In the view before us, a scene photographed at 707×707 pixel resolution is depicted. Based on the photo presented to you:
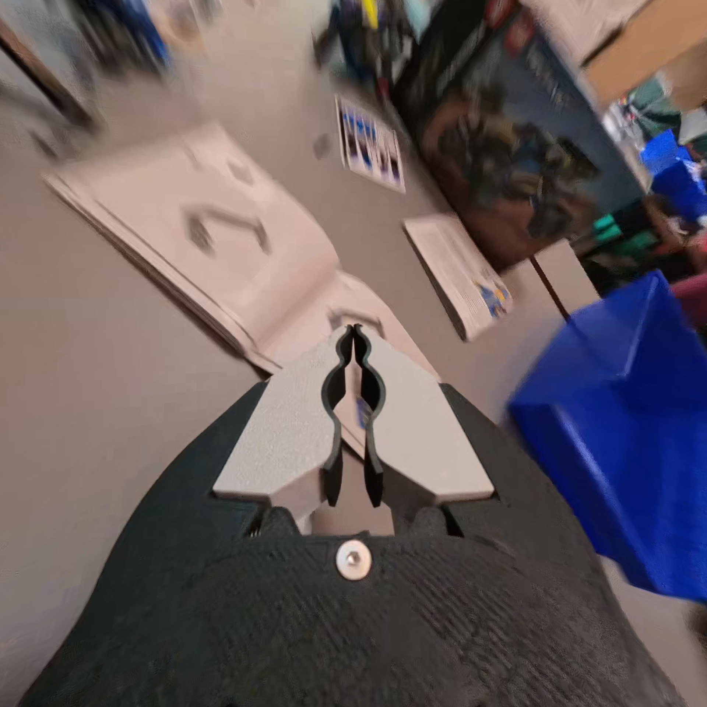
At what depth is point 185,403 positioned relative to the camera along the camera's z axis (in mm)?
158

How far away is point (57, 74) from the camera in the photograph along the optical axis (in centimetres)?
17.5

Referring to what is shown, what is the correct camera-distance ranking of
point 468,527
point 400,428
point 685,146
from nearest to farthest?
point 468,527 → point 400,428 → point 685,146

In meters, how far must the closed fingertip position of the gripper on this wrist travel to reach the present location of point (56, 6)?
0.279

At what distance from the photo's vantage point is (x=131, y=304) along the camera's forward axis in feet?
0.521

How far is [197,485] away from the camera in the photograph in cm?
6.5

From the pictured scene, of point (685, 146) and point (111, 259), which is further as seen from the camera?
point (685, 146)

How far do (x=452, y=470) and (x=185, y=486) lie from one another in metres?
0.059

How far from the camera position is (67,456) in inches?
5.08

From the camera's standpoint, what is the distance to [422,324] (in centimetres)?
27.3

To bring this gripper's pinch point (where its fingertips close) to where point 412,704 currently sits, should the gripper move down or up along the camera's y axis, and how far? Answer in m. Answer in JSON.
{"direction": "down", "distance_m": 0.058}

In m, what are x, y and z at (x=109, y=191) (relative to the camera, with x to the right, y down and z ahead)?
(-0.140, -0.093, 0.170)

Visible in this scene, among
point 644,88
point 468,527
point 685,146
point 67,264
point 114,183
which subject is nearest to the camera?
point 468,527

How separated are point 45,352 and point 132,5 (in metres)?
0.216

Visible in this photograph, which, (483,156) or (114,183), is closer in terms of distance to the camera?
(114,183)

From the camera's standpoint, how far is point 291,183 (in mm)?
242

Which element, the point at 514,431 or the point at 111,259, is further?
the point at 514,431

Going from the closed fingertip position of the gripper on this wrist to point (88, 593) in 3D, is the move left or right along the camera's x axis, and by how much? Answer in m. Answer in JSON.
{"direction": "left", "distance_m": 0.108}

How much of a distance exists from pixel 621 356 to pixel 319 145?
319 mm

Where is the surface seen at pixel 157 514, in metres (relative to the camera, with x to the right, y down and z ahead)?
(-0.039, 0.032, 0.060)

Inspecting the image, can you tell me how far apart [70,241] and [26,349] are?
0.197ft

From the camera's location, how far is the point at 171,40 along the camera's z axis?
0.734 ft

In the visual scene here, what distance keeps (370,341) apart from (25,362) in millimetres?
153

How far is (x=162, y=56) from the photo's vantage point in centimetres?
20.3

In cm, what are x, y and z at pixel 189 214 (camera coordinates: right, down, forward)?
(-10.5, -8.9, 19.1)

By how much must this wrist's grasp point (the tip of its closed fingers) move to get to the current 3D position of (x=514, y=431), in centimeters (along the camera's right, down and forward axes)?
(16.2, 9.3, 14.6)

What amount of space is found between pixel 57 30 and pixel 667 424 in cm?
71.7
